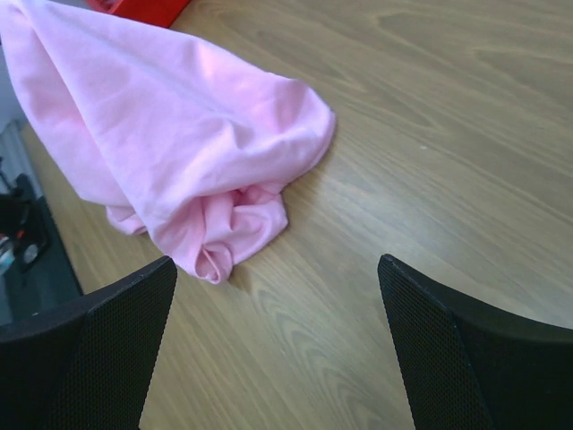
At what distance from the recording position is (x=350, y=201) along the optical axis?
0.308 meters

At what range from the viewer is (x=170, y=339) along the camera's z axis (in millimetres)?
357

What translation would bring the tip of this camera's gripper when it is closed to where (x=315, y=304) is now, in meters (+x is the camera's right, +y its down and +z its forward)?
(0.028, 0.053, 0.146)

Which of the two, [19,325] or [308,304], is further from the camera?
[308,304]

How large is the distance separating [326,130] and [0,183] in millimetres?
636

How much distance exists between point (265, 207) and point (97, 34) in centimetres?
19.2

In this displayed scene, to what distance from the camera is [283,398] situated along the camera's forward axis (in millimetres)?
285

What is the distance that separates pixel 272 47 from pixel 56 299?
16.99 inches

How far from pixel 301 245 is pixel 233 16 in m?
0.341

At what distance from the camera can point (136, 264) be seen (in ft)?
1.362

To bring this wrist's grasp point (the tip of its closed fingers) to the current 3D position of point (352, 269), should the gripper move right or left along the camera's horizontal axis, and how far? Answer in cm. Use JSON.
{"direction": "right", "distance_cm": 5.8}

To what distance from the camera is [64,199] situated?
536 mm

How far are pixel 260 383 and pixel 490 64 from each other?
32.6 centimetres

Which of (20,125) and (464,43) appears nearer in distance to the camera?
(464,43)

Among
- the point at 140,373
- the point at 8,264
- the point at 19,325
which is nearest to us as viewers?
the point at 19,325

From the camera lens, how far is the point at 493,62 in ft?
0.928

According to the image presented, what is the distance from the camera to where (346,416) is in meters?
0.258

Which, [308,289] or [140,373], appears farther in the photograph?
[308,289]

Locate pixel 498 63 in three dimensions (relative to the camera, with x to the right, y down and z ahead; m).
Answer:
(0.170, -0.125, 0.281)

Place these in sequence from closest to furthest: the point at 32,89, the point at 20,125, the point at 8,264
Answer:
1. the point at 32,89
2. the point at 8,264
3. the point at 20,125

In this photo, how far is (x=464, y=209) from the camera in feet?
0.859

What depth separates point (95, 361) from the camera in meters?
0.088

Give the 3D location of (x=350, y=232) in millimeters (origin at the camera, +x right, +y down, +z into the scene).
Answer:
(52, 13, 299)

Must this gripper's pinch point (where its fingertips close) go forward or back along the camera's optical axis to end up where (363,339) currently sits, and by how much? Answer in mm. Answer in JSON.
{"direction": "forward", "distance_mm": 120}

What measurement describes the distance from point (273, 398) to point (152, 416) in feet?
0.458

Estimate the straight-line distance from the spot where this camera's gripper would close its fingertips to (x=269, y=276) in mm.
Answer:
179

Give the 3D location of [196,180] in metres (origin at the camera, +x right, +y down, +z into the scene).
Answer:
(-0.074, -0.029, 0.283)
